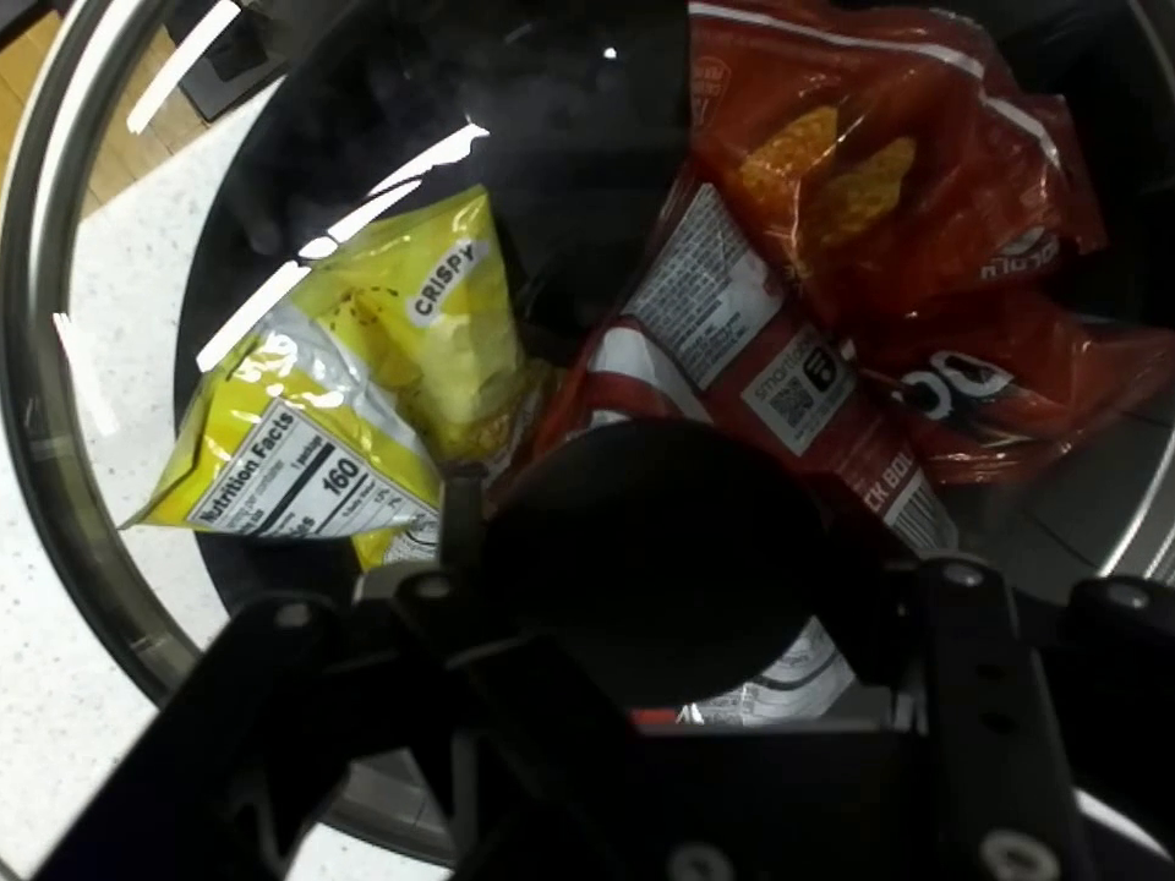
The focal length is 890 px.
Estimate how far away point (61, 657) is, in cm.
33.8
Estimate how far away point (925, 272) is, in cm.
23.2
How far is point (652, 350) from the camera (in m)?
0.225
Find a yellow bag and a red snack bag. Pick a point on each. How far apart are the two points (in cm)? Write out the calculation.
Yellow bag: at (378, 383), depth ≈ 21.7 cm
Red snack bag: at (1004, 377), depth ≈ 23.4 cm
Gap in the image plane ≈ 16.2 cm
Depth gap = 23.4 - 21.7 = 1.7 cm
Straight-line distance = √(gap in the image plane² + depth gap²) = √(16.2² + 1.7²) = 16.3 cm
